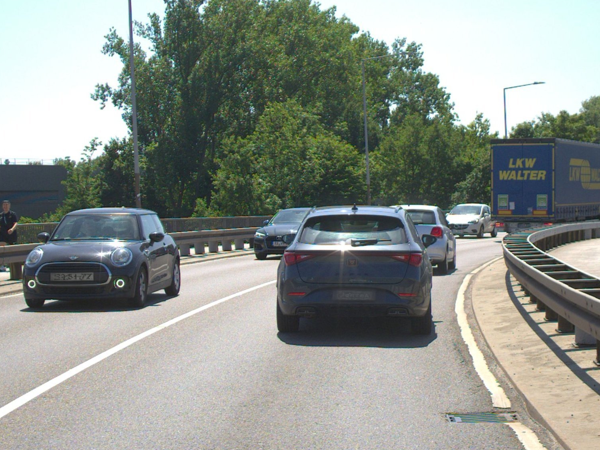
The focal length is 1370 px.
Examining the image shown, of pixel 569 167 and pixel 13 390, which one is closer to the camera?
pixel 13 390

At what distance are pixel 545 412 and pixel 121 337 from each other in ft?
21.8

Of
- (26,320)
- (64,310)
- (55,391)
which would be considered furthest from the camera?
(64,310)

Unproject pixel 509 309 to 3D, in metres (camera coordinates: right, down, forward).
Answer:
(2.66, 1.06, 17.44)

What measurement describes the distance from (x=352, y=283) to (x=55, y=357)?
3.11 metres

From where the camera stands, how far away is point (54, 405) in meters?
10.1

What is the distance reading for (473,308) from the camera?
1855cm

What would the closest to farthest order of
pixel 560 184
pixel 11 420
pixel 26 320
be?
pixel 11 420 → pixel 26 320 → pixel 560 184

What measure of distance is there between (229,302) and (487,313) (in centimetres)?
435

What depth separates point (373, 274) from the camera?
14.2 metres

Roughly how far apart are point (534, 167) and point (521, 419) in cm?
4428

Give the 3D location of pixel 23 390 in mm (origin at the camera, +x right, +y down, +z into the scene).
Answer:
(-2244, 1334, 11110)

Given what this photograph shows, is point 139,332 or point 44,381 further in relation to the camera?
point 139,332

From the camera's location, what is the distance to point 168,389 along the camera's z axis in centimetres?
1109

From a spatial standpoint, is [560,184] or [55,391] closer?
[55,391]

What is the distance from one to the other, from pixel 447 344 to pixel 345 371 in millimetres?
2581

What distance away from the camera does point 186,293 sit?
22262 millimetres

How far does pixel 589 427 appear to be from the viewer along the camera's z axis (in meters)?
8.66

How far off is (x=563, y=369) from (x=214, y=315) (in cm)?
740

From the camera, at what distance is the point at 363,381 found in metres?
11.6

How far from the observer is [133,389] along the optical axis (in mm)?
11046

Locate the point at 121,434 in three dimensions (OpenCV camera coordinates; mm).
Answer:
(-1167, 1361, 8946)

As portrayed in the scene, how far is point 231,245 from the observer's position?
39.7 meters
